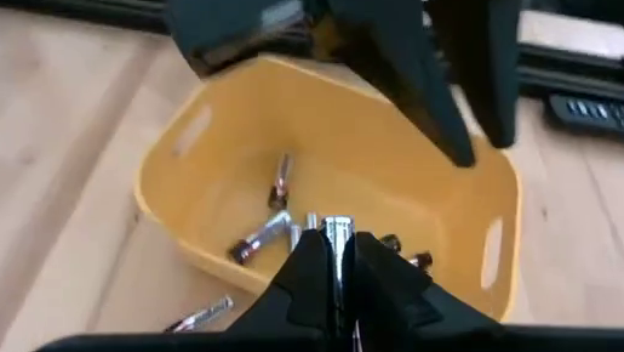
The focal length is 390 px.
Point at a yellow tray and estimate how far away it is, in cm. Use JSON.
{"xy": [373, 174], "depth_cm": 30.6}
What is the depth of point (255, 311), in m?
0.065
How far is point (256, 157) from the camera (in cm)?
30.9
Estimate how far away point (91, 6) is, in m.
0.375
